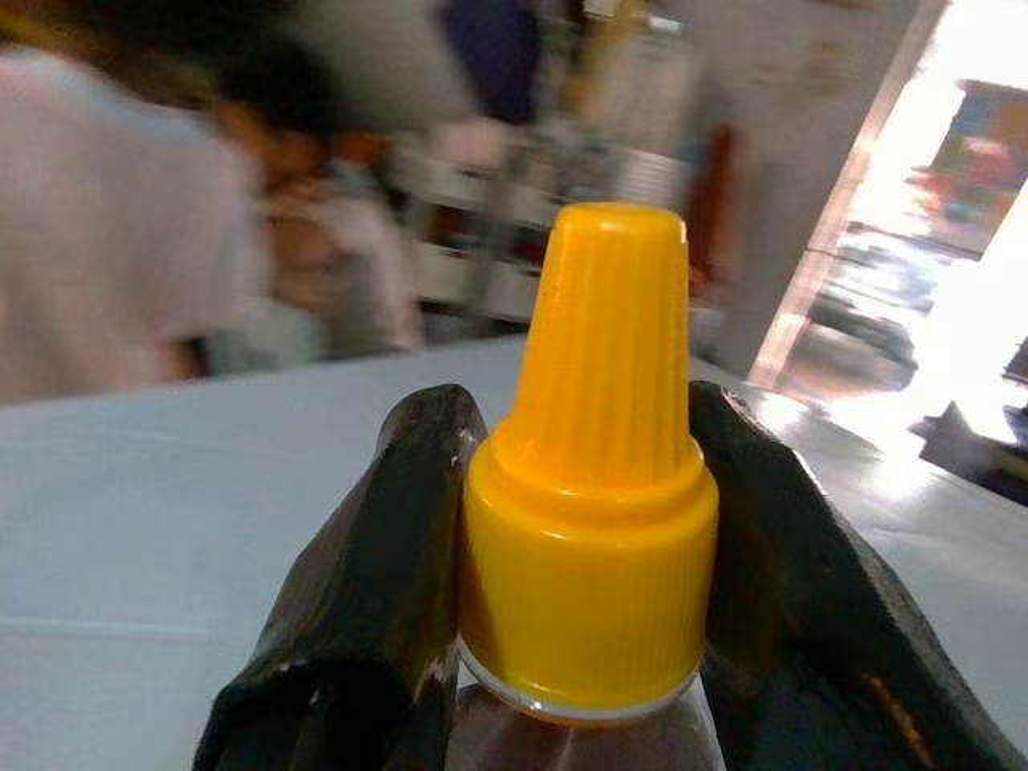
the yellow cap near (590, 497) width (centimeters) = 2.4
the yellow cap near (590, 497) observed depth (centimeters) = 6.2
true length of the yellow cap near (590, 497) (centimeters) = 5.2
